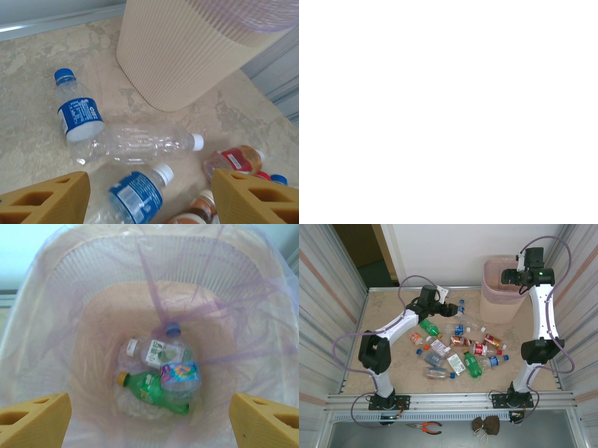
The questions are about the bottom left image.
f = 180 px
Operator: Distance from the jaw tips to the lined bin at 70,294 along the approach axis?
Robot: 0.166 m in the pointing direction.
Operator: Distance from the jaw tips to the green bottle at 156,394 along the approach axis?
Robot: 0.201 m in the pointing direction.
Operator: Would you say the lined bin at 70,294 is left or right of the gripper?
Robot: Should be left.
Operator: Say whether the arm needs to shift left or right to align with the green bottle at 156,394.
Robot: right
